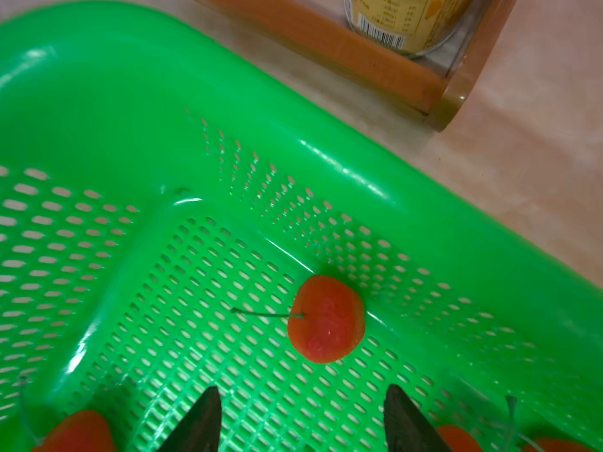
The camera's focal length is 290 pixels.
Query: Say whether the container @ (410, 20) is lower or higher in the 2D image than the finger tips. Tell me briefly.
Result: In the 2D image, the container @ (410, 20) appears higher than the finger tips.
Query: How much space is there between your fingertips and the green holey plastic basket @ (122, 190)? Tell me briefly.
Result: 13.4 centimeters in a straight line.
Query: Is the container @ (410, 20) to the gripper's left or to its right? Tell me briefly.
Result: Confirmed: right.
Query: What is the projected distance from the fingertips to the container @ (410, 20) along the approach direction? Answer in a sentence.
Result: That'd be 11.3 centimeters.
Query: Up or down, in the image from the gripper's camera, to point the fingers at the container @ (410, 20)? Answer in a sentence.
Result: Nudge it up.
